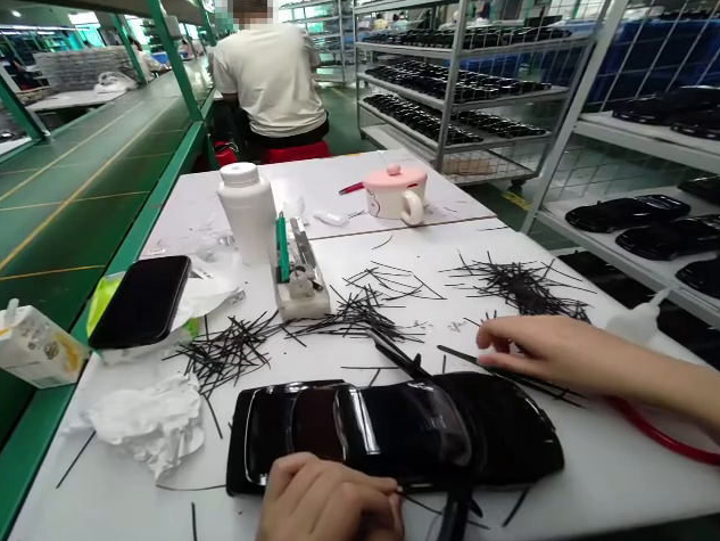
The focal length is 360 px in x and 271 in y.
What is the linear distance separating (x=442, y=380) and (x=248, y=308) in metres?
0.235

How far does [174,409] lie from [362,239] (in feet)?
1.258

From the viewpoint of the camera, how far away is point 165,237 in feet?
1.937

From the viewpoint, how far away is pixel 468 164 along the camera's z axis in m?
1.951

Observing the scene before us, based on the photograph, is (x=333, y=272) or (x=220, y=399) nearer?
(x=220, y=399)

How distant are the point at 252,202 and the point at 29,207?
0.685 meters

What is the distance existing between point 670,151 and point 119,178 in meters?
1.134

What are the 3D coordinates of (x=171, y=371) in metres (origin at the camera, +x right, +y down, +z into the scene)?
(-0.196, 0.138, 0.365)

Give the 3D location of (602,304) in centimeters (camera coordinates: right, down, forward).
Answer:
(26.6, 4.8, 45.2)

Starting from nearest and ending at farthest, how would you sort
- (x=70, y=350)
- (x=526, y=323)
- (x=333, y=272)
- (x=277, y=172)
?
1. (x=526, y=323)
2. (x=70, y=350)
3. (x=333, y=272)
4. (x=277, y=172)

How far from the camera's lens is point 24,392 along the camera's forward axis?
34.9 cm

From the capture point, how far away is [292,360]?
1.231 ft

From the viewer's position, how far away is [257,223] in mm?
443

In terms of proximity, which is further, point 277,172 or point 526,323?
point 277,172

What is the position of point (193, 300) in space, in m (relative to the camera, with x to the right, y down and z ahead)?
(-0.194, 0.046, 0.401)

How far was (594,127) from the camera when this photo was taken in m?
0.736

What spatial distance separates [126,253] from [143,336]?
29.6 cm

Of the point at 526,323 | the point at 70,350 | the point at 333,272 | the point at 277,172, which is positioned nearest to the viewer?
the point at 526,323

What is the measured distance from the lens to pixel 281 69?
1.339m

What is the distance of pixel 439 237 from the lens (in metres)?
0.574

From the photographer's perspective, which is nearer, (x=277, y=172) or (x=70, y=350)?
(x=70, y=350)

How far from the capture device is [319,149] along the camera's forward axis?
1.704 meters

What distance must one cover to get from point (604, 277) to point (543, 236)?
15.80 inches
